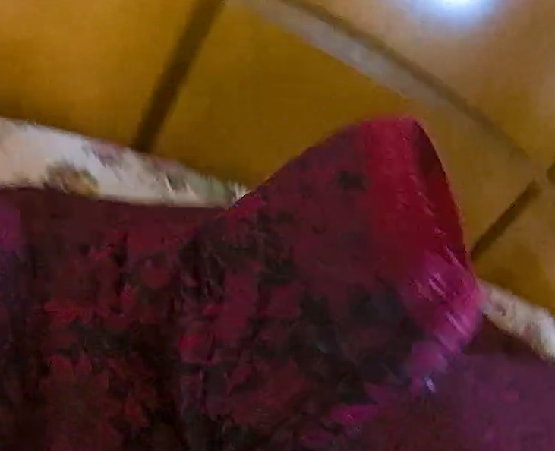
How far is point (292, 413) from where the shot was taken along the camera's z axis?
0.087 m

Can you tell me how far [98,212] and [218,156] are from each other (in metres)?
0.200

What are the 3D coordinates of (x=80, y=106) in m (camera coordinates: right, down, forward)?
(-0.157, -0.104, 0.355)

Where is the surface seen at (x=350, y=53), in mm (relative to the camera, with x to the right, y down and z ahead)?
(61, -145, 372)

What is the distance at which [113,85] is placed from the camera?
1.154 ft

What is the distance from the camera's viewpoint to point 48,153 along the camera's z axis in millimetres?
274

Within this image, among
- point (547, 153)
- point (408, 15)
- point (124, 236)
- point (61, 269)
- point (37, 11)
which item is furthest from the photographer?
point (547, 153)

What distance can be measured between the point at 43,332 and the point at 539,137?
1.627ft

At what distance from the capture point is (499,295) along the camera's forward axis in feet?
1.652

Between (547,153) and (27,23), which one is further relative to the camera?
(547,153)

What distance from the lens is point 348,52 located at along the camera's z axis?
37.2 cm

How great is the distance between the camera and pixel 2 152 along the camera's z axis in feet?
0.833

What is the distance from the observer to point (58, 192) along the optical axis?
8.71 inches

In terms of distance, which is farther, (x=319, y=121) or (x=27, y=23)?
(x=319, y=121)

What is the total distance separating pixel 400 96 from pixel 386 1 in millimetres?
90

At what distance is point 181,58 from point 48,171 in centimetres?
14.8

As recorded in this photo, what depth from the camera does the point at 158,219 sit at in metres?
0.232

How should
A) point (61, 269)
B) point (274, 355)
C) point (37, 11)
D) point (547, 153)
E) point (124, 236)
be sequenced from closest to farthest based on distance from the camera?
point (274, 355), point (61, 269), point (124, 236), point (37, 11), point (547, 153)

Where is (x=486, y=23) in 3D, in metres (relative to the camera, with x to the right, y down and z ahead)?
(0.185, -0.189, 0.365)

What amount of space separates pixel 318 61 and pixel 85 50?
0.183m

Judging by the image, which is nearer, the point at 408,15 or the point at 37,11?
the point at 37,11

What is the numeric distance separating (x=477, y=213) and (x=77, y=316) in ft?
1.524

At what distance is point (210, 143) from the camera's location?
40.3 cm
